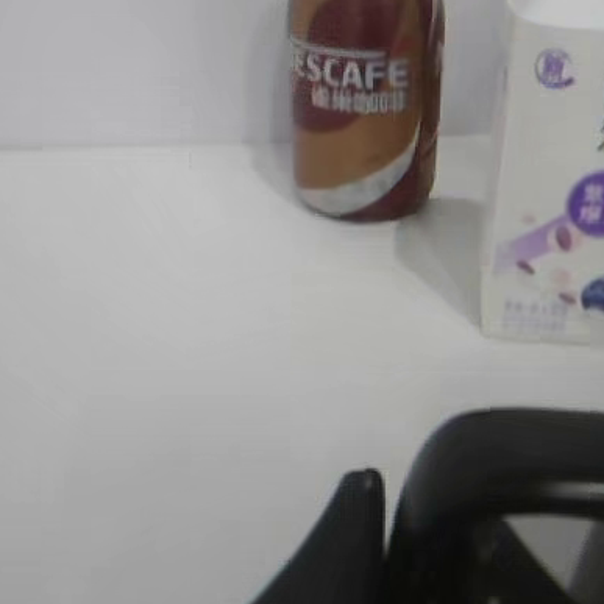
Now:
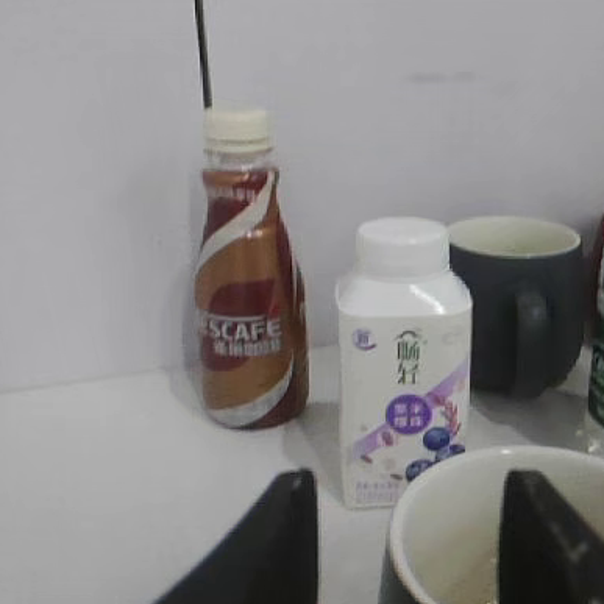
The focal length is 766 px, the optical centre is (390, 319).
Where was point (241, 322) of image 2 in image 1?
[352, 59]
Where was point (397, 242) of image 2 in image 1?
out of view
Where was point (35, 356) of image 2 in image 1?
[82, 103]
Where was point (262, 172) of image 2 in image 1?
out of view
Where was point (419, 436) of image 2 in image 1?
out of view
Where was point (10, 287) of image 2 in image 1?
[47, 0]
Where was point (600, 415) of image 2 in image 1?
out of view
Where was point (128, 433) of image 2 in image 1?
[193, 210]
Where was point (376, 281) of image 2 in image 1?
out of view
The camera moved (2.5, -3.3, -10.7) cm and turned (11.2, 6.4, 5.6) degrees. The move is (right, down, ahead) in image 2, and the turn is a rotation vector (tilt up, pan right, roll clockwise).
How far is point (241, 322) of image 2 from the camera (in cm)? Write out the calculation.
Same point in image 1: (352, 59)
Lens distortion: small
Corrected for the turn = (352, 59) rotated by (-11.2, -6.4, -5.6) degrees = (252, 224)
Shift in y = 224 − 322 = -98 px
Pixels from centre = 224 − 319 = -95 px
Depth = (focal length × move down − pixels from centre × move ahead) ÷ shift = (766 × (-3.3) − (-95) × (-10.7)) ÷ (-98) = (-2527.8 − 1016.5) ÷ (-98) = -3544.3 ÷ (-98) = 36.2 cm
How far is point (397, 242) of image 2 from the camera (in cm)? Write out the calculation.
Same point in image 1: out of view, so can't triangulate
Depth by eye ≈ 30.4 cm
